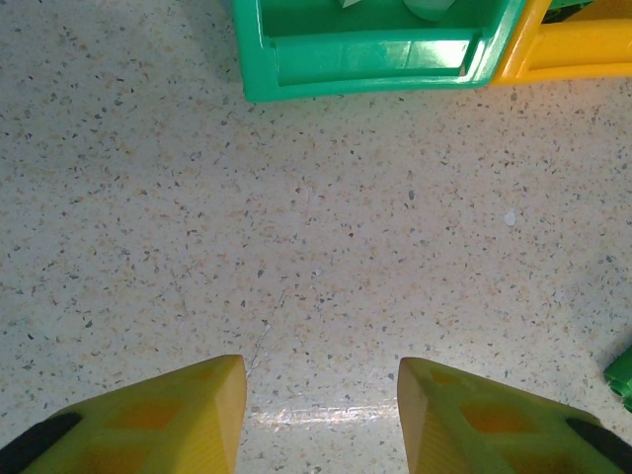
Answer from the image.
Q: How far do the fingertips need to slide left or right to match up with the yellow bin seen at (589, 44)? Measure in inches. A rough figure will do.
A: right: 5
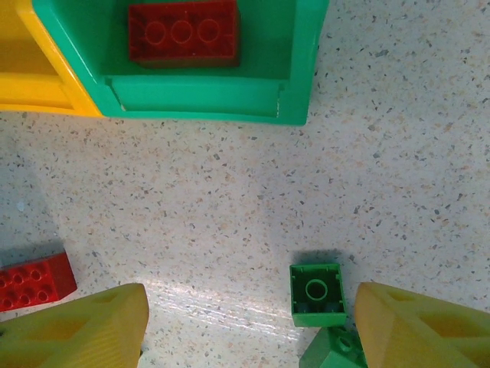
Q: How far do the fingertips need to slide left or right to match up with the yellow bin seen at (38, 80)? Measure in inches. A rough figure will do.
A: left: 5
